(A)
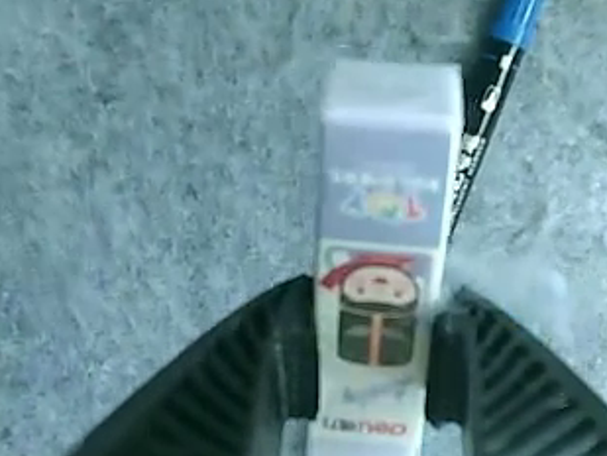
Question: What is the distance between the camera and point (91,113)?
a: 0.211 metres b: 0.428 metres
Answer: a

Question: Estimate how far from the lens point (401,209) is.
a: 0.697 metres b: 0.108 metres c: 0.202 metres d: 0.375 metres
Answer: b

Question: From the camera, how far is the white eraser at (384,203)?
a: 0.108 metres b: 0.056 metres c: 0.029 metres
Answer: a

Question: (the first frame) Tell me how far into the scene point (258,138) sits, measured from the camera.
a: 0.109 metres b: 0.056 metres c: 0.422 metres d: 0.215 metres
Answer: d

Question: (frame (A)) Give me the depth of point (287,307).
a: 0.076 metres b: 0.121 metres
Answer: b

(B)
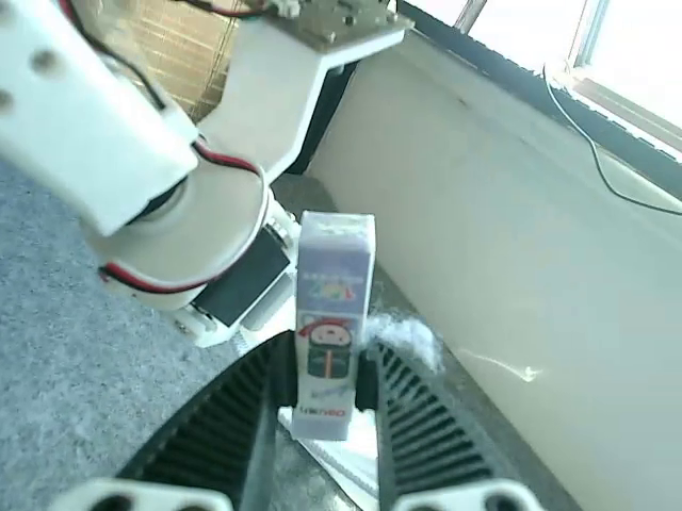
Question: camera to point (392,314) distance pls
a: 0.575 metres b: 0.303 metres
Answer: a

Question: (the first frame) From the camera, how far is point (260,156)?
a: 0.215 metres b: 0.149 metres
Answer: a

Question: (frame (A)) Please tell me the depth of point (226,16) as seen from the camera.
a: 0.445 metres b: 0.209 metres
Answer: b

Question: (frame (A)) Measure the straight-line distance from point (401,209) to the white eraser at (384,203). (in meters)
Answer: 0.002 metres

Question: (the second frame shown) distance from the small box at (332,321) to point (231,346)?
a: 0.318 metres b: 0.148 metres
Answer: a

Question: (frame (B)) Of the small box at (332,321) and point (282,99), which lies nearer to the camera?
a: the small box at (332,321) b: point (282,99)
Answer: a

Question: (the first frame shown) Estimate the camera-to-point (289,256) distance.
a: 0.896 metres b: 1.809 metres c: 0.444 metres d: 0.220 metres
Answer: d

